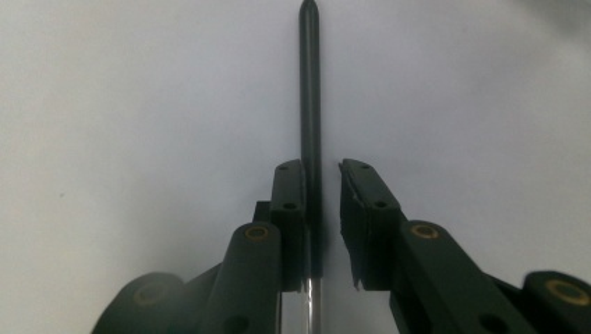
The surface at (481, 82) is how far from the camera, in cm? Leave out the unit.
10.9
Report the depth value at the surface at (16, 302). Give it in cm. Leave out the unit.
12.3
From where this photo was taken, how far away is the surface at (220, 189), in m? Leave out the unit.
0.116
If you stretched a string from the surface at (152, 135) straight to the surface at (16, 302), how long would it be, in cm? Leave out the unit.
8.9
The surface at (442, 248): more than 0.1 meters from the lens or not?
nope
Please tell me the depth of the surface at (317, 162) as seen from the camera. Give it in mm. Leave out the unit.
105
